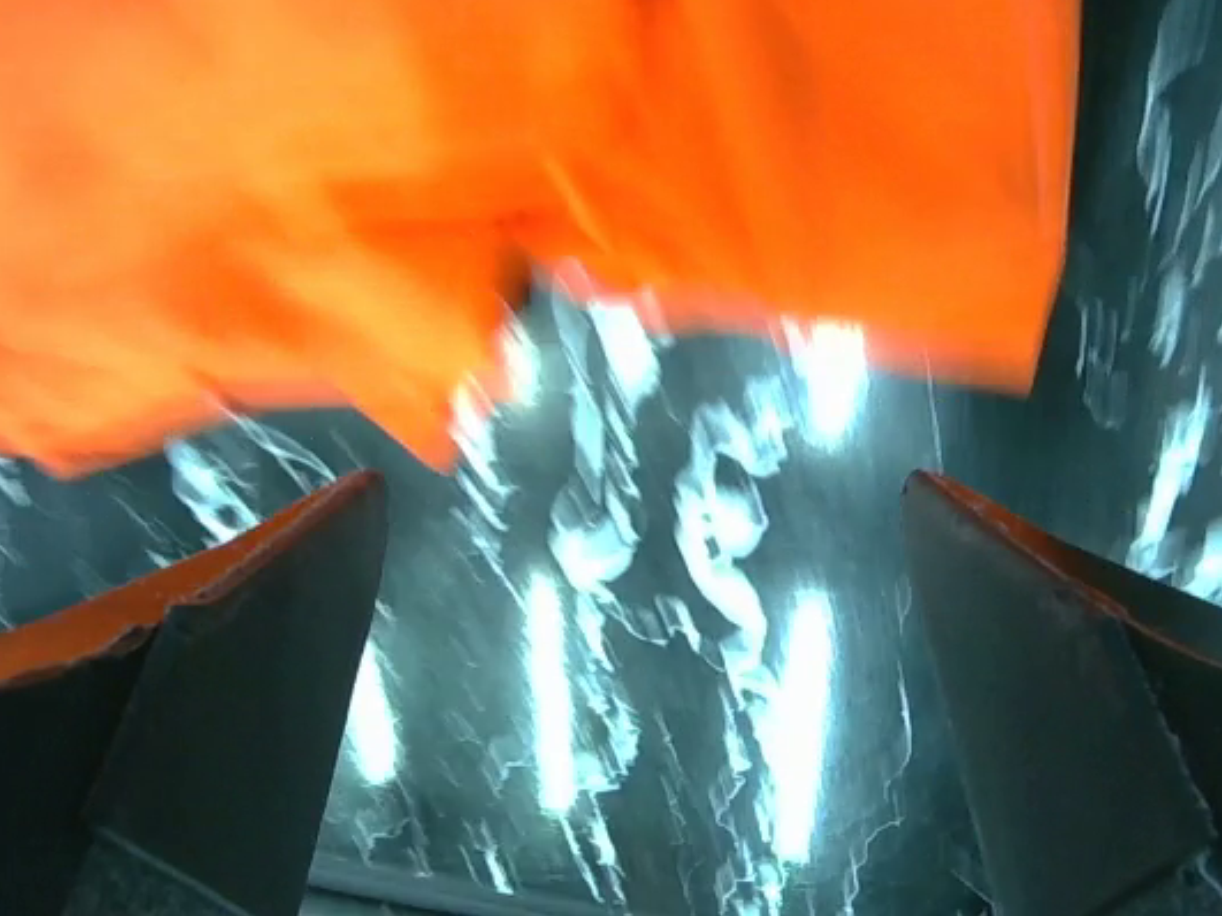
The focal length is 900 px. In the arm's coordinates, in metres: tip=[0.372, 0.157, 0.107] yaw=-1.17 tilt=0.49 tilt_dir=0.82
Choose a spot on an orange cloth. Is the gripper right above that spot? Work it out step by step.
Orange cloth: at (265, 88)
Going straight down, the gripper lands at: (717, 308)
Gap right in the picture: about -0.105 m
Gap up in the picture: about 0.054 m
Picture right, in the arm's axes = (cos(yaw), sin(yaw)) = (cos(-1.17), sin(-1.17)) = (0.390, -0.921)
Picture up, in the arm's axes = (-sin(yaw), cos(yaw)) = (0.921, 0.390)
Move = gap right * picture right + gap up * picture up = -0.105 * (0.390, -0.921) + 0.054 * (0.921, 0.390) = (0.009, 0.118) m
Target = tip + move = (0.372, 0.157) + (0.009, 0.118) = (0.381, 0.275) m
Distance to move = sqrt(0.009^2 + 0.118^2) = 0.118 m
Lined up (within 0.02 m)? 0.118 >= 0.02, so no
